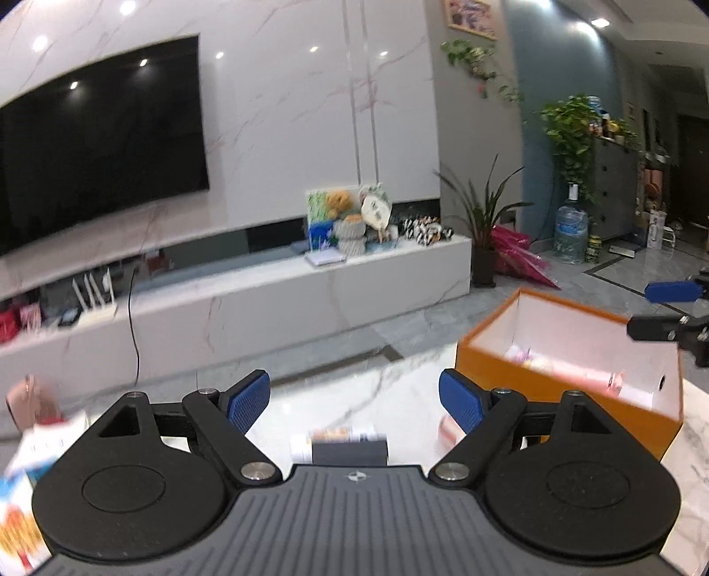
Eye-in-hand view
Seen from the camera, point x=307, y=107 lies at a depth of 130.5 centimeters.
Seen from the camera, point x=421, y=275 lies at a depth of 154.6 centimeters.
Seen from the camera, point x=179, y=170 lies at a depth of 109.4 centimeters.
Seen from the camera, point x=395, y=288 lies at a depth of 150.8 centimeters.
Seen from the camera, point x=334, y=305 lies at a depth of 141.2 centimeters.
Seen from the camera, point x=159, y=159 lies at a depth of 104.1 centimeters.
